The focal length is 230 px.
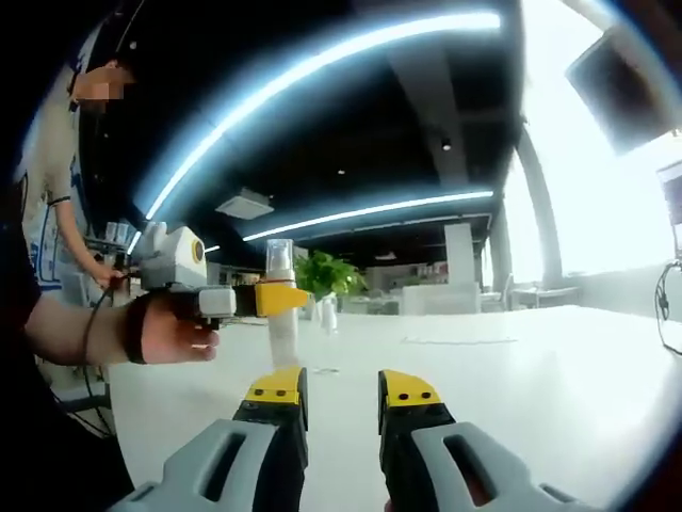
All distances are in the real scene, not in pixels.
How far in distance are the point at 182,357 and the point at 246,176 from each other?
3.54 metres

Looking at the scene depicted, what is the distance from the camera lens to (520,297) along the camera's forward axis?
178.8 cm

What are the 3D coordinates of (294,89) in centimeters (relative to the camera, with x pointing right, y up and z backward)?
(-56.1, 173.5, -171.1)

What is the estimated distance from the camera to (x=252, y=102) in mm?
1605

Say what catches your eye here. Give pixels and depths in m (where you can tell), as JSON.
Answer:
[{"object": "plant", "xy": [325, 273], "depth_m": 0.951}, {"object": "person", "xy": [60, 160]}, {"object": "clear cover", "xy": [279, 258]}, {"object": "wide white table", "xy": [510, 373], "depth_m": 0.233}]

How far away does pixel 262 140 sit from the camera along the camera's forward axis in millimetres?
2391

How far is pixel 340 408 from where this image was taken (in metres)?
0.21

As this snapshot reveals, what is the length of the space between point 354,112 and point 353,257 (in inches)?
147.01

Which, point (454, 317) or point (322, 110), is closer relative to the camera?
point (454, 317)

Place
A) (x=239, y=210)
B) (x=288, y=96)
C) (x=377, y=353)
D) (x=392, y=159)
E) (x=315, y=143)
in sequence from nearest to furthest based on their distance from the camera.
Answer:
(x=377, y=353) → (x=288, y=96) → (x=315, y=143) → (x=392, y=159) → (x=239, y=210)

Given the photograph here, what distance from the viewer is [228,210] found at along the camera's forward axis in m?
3.85

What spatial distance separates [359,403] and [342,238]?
5243 millimetres

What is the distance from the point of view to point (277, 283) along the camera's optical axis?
0.673 ft

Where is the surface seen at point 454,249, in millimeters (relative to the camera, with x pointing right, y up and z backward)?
(2418, 338, -4916)

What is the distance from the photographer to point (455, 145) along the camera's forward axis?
2430 mm

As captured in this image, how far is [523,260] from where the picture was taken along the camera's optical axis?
256.8cm

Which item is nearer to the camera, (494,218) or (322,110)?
(322,110)

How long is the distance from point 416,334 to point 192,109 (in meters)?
2.89
